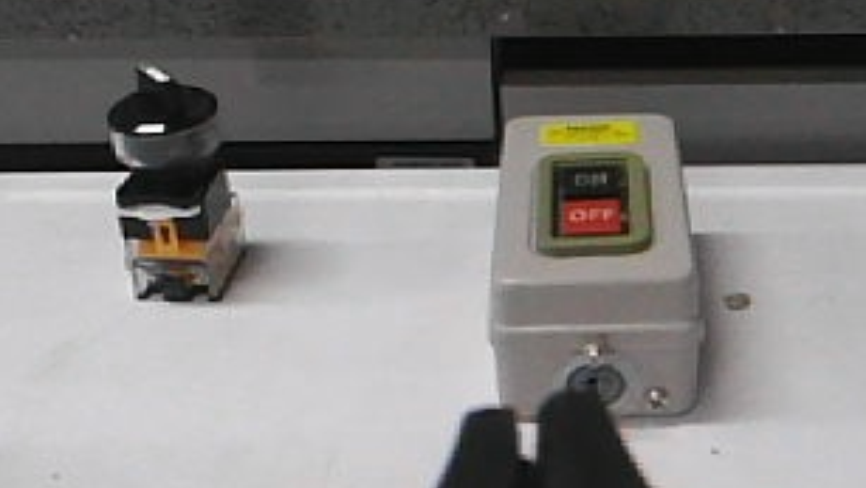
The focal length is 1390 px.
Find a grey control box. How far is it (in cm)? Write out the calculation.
Location: (596, 275)
Edge pixels: (492, 266), (695, 266)
Span in the image = 695 − 492 = 203 px
Physical span ≈ 5.6 cm
Depth = focal length × physical span ÷ span in the image = 1390 × 5.6 ÷ 203 = 38.3 cm
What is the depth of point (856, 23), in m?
0.491
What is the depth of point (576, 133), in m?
0.446
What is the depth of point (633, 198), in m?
0.405
